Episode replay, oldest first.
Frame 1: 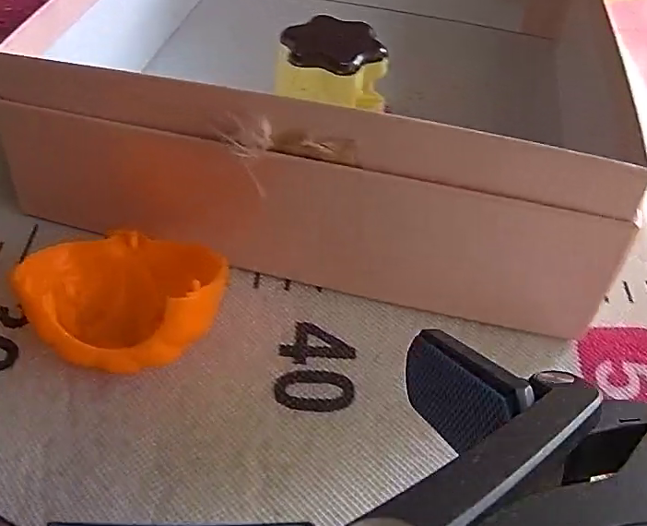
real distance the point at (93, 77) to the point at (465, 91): 177mm
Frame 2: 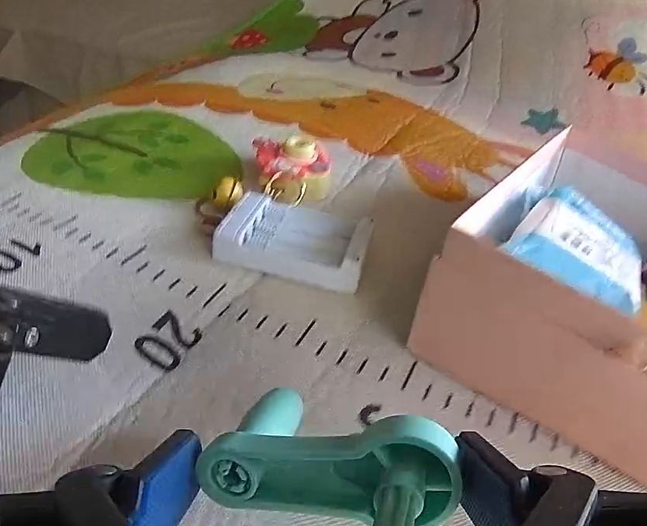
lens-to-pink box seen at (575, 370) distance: 211mm
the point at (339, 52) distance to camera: 750mm
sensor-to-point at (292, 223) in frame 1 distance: 203mm
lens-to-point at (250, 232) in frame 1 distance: 209mm
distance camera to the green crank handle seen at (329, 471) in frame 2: 123mm
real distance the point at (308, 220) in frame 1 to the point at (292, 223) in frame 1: 5mm
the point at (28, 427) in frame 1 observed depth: 179mm
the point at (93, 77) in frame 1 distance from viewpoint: 182mm
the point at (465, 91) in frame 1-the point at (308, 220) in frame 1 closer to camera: the point at (308, 220) in frame 1
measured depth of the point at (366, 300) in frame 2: 289mm
